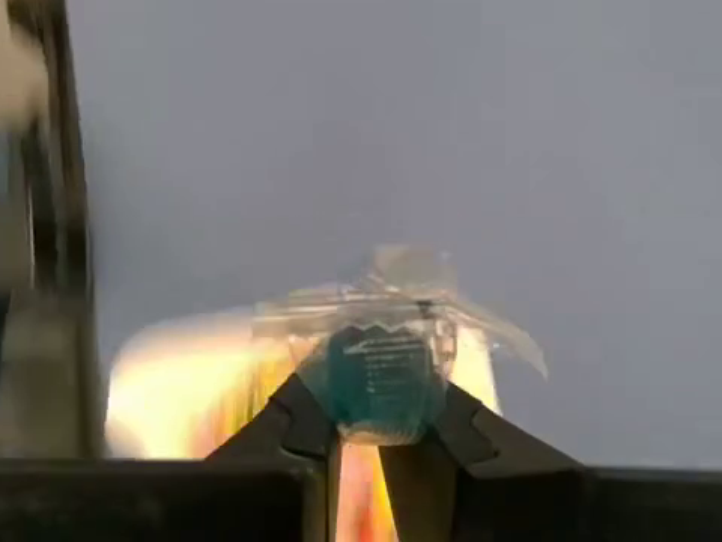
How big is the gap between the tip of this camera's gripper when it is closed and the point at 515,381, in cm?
16.5

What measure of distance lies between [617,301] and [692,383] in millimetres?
52

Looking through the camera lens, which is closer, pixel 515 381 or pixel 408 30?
pixel 515 381

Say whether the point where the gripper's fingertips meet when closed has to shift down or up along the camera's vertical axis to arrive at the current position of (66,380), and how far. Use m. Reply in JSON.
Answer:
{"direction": "down", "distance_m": 0.038}

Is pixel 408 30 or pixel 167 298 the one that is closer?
pixel 167 298

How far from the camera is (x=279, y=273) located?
0.26 meters

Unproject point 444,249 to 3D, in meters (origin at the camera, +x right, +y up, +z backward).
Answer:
(0.043, 0.011, -0.260)

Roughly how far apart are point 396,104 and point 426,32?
46 millimetres

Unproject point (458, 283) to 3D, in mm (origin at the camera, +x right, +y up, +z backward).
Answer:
(49, -7, -258)

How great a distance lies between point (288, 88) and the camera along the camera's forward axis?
0.27 meters

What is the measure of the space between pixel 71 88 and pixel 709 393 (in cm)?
37.7

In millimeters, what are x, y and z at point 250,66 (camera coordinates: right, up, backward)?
(-63, 115, -271)

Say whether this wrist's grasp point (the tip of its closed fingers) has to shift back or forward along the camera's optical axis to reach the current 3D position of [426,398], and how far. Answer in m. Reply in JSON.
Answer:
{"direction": "back", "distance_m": 0.034}

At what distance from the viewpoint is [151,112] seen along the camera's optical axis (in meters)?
0.27

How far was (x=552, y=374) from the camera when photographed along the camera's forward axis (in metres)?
0.25

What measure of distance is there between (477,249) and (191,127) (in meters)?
0.17

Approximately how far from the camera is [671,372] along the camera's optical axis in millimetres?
255

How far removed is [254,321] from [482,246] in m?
0.12

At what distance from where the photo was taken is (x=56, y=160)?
0.833ft

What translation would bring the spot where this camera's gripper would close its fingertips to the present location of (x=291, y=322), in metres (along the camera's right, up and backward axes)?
(-0.038, -0.008, -0.143)

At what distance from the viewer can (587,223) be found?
26.4 centimetres

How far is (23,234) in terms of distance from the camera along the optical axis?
0.20 meters

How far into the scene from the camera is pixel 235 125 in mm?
266

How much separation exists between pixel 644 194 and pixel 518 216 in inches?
2.62
